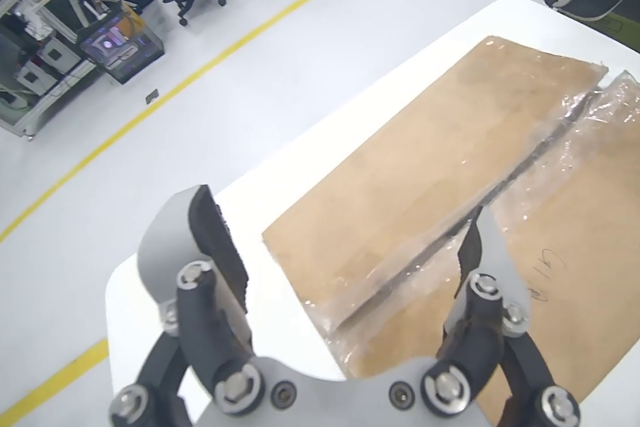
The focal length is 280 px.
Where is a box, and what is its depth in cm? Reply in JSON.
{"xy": [448, 164], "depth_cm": 22.9}
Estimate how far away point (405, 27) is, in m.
1.503
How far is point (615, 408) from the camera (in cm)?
24.7
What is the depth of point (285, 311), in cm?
39.5
